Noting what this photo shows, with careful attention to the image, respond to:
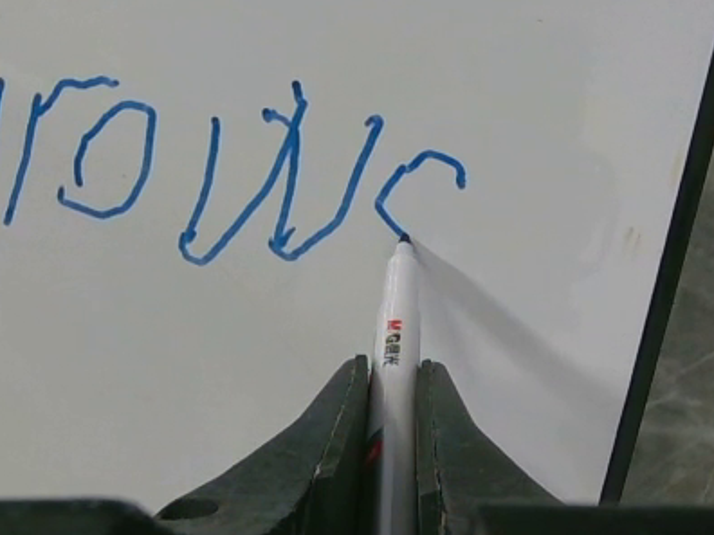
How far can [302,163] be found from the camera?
0.616 feet

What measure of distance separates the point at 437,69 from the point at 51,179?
11.4cm

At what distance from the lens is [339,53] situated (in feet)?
0.581

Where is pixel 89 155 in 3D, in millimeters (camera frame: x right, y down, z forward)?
(-74, -31, 204)

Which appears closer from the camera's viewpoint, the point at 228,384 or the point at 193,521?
the point at 193,521

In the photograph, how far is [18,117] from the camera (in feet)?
0.675

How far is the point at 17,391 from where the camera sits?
233mm

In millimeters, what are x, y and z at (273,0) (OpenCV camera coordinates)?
(-20, -65, 178)

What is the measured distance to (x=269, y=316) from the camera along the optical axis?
0.203 metres

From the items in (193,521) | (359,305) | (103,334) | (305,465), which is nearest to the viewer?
(193,521)

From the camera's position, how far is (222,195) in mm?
196

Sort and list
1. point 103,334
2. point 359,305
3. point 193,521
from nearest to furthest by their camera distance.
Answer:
point 193,521 < point 359,305 < point 103,334

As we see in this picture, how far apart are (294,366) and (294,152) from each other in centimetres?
6.2

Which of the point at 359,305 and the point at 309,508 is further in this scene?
the point at 359,305

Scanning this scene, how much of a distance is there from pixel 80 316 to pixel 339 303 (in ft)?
0.268

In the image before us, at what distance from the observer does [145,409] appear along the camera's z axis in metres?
0.223

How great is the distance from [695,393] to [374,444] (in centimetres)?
17.7

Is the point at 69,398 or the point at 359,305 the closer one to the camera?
the point at 359,305

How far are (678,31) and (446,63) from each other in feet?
0.175

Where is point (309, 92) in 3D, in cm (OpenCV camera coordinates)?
(-1.2, -4.4, 18.2)

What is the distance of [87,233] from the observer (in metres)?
0.211

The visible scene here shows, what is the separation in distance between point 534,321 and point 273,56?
0.313 ft

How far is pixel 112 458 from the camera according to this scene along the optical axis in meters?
0.232
